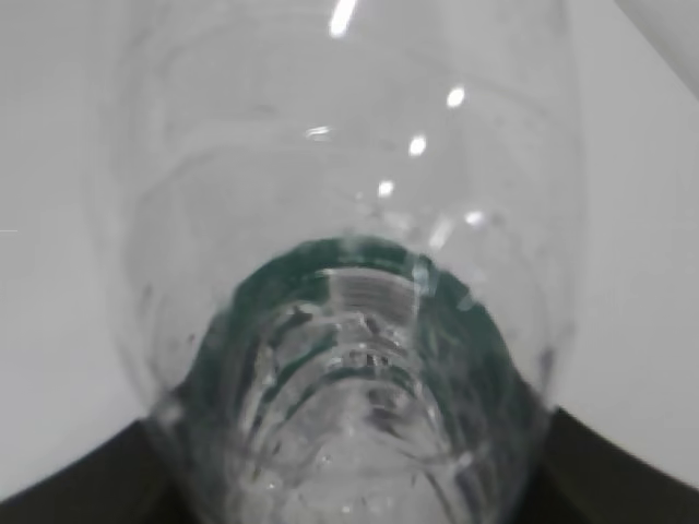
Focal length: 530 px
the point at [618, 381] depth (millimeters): 314
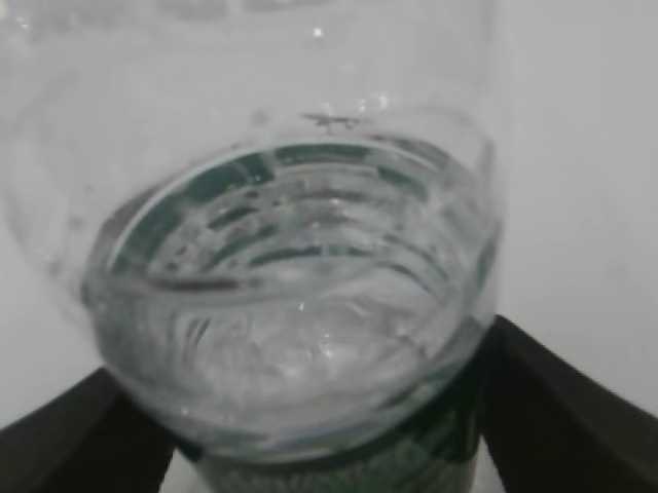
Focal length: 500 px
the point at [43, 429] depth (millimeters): 74
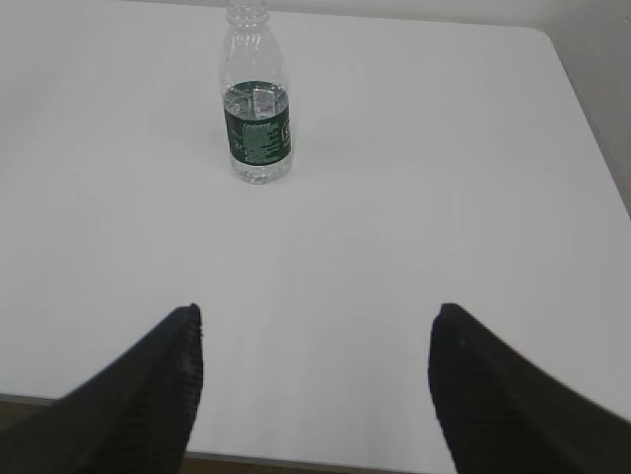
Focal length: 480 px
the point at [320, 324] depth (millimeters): 370
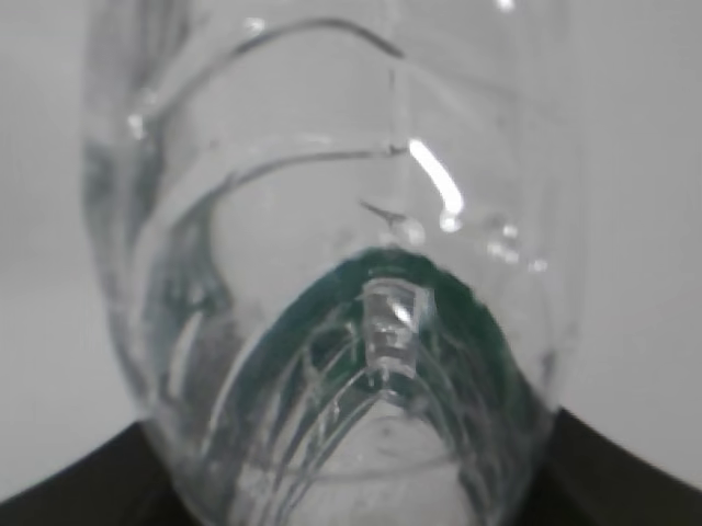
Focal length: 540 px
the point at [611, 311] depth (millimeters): 324
